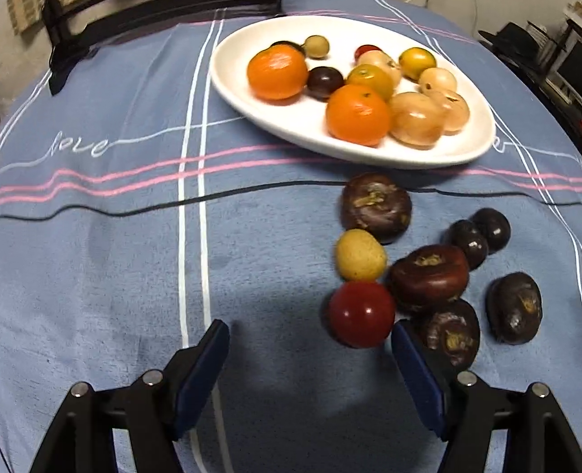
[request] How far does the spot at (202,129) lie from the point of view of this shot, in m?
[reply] 0.19 m from the camera.
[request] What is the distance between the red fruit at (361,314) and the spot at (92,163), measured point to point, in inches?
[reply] I get 9 in.
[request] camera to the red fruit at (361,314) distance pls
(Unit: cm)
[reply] The camera is 11 cm from the red fruit at (361,314).
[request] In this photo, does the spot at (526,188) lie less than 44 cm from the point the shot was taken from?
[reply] Yep
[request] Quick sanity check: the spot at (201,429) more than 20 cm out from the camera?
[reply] Nope
